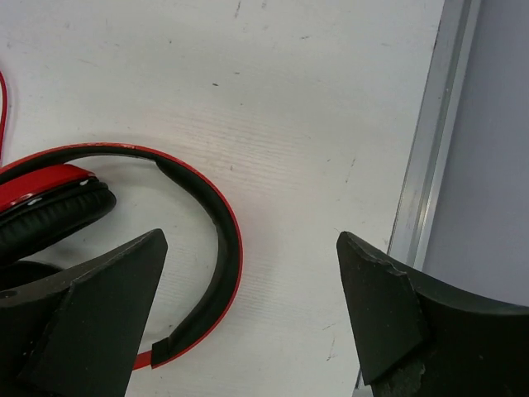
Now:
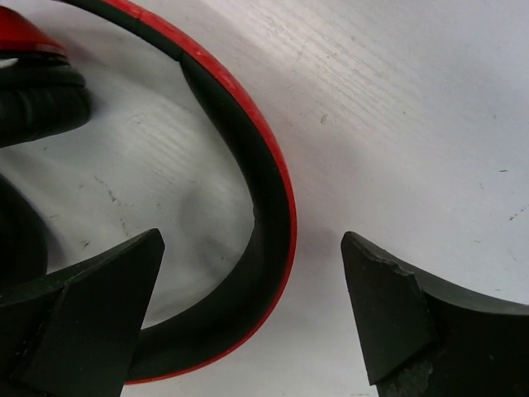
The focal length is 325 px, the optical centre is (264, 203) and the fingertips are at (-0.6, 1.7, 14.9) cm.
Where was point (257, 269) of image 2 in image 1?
[227, 256]
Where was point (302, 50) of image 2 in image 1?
[208, 140]
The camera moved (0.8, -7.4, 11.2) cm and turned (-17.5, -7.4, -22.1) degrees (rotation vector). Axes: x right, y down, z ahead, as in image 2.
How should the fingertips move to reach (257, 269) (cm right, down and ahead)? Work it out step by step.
Match in image 1: (227, 256)
Lens distortion: small
Corrected for the turn = (227, 256) rotated by (17.5, 7.4, 22.1) degrees = (270, 149)
Shift in y = 149 - 269 = -120 px
Pixels from centre = 149 - 203 = -54 px
Depth = (focal length * move down - pixels from centre * move ahead) / shift = (325 * (-7.4) - (-54) * 11.2) / (-120) = (-2405 - (-604.8)) / (-120) = -1800.2 / (-120) = 15.0 cm
Right of the camera = (x - centre x) * depth / focal length = (257 - 264) * 15.0 / 325 = -0.3 cm
Down from the camera = (y - centre y) * depth / focal length = (269 - 203) * 15.0 / 325 = 3.0 cm
From the fingertips = (right, down, depth) - fingertips = (-0.3, 3.0, 15.0) - (-0.6, 1.7, 14.9) = (0.3, 1.3, 0.1) cm
Between the fingers? yes
